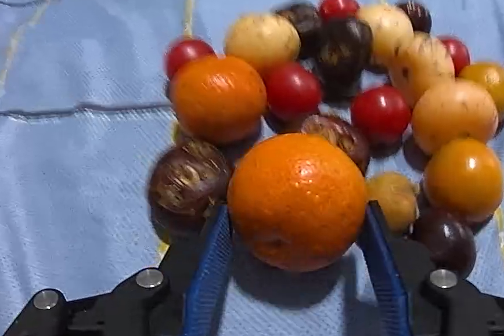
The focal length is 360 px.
Across the image, toward the orange @ column 298, row 195, which way does the dark fruit @ column 440, row 231 need to go? Left or right?
A: left B: right
A
Does the orange @ column 298, row 195 stay within the width that fits between gripper fingers opened to 0.017 meters?
A: No B: Yes
A
